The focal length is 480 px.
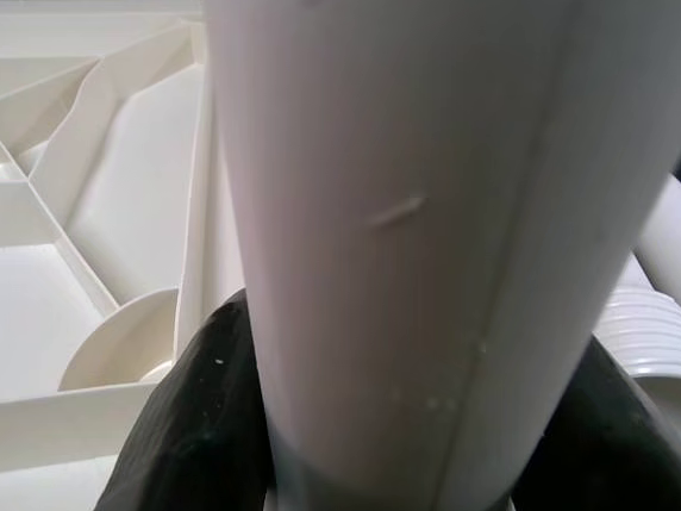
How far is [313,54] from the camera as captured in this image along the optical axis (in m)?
0.043

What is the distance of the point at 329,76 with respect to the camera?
0.044 metres

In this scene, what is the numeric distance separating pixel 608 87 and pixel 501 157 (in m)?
0.012

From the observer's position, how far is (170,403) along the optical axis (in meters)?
0.057

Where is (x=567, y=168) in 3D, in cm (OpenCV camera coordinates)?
(2.2, -0.9, 4.8)

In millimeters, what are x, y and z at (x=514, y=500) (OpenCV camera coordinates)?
(23, 32, 63)

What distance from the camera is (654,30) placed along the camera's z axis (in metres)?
0.043

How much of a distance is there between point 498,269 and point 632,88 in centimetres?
2.1

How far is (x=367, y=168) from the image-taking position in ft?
0.154

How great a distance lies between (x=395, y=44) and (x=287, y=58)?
1.0 cm

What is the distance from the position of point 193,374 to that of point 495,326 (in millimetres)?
37

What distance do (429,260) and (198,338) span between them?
0.035 meters

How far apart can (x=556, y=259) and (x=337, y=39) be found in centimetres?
3.3

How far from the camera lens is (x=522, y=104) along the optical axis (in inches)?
1.71

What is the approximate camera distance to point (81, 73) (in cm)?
27.5

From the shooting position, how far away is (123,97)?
0.294 meters

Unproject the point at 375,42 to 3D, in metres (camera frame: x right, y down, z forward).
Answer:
(0.003, -0.018, 0.041)

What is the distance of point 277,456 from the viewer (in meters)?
0.062
